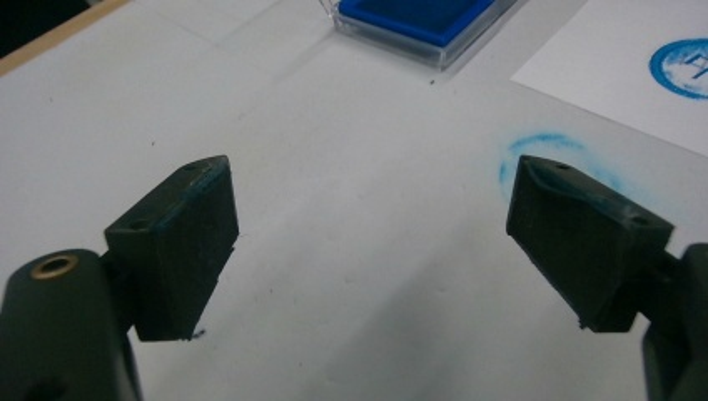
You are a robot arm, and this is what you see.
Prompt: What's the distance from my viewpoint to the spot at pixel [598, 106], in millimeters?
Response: 169 mm

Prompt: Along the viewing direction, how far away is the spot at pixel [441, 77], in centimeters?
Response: 20.0 cm

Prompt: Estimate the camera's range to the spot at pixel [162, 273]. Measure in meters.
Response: 0.068 m

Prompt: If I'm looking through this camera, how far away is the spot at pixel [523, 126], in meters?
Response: 0.171 m

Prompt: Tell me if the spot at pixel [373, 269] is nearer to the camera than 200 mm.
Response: Yep

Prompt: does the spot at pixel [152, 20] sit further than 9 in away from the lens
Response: Yep

